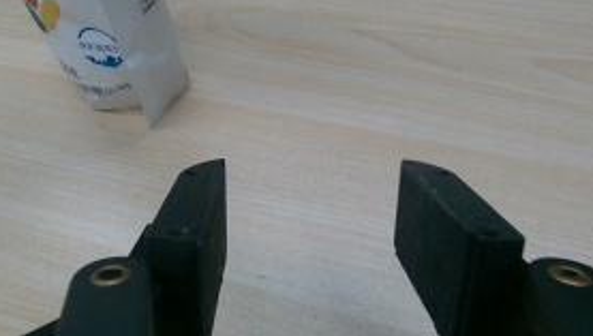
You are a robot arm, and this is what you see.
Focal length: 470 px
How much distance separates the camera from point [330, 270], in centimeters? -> Approximately 16 centimeters
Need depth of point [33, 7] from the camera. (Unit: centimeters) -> Approximately 17 centimeters
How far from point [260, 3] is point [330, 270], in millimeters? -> Approximately 171 millimeters
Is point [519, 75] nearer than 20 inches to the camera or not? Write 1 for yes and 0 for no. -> 1
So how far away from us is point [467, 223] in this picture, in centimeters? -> Approximately 8 centimeters
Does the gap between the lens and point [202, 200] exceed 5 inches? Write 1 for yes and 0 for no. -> 0
